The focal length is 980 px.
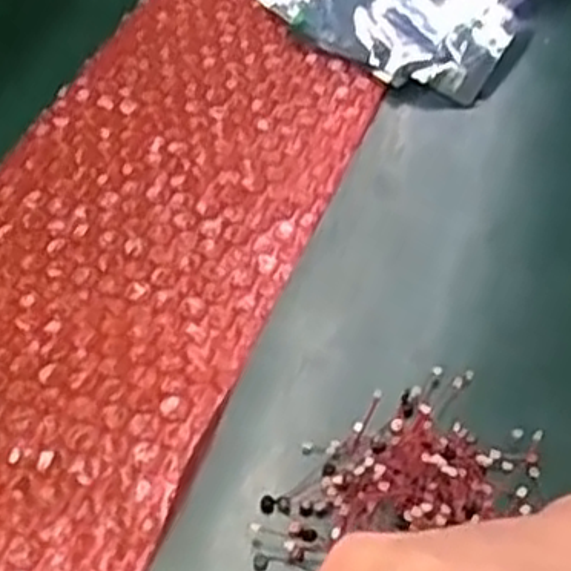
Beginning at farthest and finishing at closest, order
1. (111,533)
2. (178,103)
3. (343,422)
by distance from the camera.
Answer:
(178,103) > (343,422) > (111,533)

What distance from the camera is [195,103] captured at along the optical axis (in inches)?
18.06

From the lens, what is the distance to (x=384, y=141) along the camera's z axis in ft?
1.467

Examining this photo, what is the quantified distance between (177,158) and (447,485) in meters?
0.196

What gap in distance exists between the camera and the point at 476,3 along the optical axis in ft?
1.635

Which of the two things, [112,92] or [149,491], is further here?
[112,92]

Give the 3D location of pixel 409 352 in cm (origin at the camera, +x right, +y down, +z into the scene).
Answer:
(4.5, 2.5, 35.7)

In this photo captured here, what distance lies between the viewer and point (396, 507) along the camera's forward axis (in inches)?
12.10

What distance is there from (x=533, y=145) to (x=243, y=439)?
0.206 metres

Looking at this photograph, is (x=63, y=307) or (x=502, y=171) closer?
(x=63, y=307)

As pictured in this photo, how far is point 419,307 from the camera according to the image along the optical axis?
373 mm

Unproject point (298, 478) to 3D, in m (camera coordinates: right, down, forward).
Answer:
(0.004, 0.064, 0.325)

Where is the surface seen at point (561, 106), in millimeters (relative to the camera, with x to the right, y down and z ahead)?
(132, -86, 467)

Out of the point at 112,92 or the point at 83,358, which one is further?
the point at 112,92

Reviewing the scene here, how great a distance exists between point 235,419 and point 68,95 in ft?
0.654

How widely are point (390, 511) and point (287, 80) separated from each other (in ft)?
0.769

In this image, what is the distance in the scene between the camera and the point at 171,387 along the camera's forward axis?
0.340 metres

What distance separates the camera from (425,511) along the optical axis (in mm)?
303

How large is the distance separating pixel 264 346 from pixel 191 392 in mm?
38

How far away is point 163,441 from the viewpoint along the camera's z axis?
0.321 meters

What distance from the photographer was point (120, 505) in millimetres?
310

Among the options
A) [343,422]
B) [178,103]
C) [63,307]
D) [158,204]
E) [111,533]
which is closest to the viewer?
[111,533]

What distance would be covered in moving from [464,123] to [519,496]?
7.89 inches
